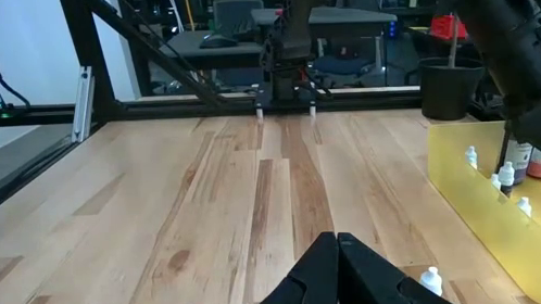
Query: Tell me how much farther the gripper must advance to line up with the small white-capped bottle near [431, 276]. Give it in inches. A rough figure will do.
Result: 5 inches.
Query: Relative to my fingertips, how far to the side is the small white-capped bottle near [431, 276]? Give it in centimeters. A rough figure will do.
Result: Right 8 centimeters.
